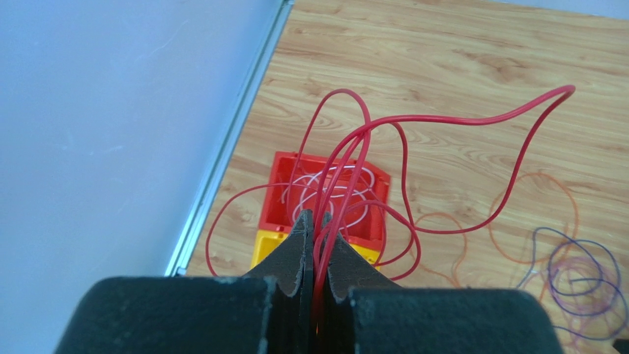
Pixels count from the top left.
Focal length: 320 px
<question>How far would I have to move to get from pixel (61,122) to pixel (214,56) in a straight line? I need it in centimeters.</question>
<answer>28.1 centimeters</answer>
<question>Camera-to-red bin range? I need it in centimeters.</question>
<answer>49.1 centimeters</answer>
